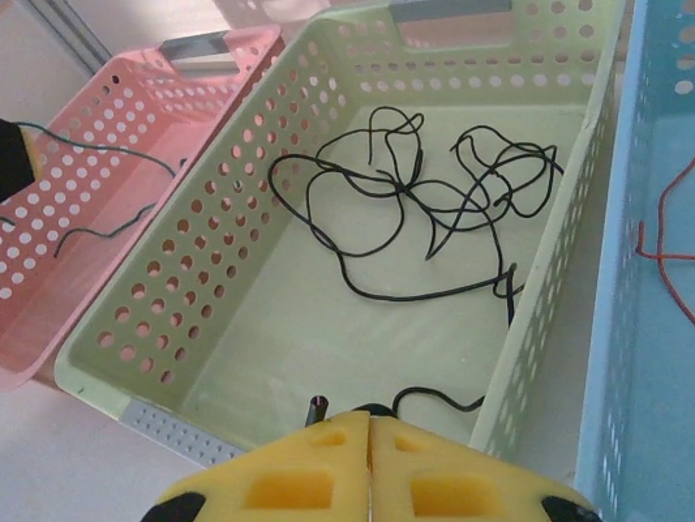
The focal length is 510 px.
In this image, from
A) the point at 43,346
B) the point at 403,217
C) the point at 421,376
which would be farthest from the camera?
the point at 43,346

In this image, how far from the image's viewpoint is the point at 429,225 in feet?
1.021

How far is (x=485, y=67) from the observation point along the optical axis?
1.069 feet

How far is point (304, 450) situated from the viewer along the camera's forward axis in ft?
0.249

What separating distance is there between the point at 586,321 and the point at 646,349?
0.028 metres

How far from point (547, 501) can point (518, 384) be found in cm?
12.4

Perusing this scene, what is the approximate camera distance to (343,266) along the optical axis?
12.45 inches

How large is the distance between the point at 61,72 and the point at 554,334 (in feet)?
2.375

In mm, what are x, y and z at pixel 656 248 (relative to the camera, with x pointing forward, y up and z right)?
(241, 6, 150)

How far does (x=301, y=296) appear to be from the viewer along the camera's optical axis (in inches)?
12.56

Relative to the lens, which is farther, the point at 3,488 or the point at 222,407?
the point at 3,488

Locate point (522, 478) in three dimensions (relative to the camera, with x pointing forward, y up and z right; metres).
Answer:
(0.068, -0.029, 0.023)

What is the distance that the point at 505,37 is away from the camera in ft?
0.998

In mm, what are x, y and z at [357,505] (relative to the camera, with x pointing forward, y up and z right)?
(62, -30, 1)

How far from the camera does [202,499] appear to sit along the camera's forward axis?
64 mm

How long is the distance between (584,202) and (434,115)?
0.153 metres

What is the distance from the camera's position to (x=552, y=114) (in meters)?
0.322

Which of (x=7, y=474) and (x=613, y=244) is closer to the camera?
(x=613, y=244)

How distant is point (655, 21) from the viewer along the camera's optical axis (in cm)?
24.1

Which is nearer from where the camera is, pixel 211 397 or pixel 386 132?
pixel 211 397

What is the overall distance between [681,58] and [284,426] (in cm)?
28.0

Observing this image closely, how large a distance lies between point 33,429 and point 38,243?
16.4cm

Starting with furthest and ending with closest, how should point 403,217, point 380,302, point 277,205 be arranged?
point 277,205 → point 403,217 → point 380,302
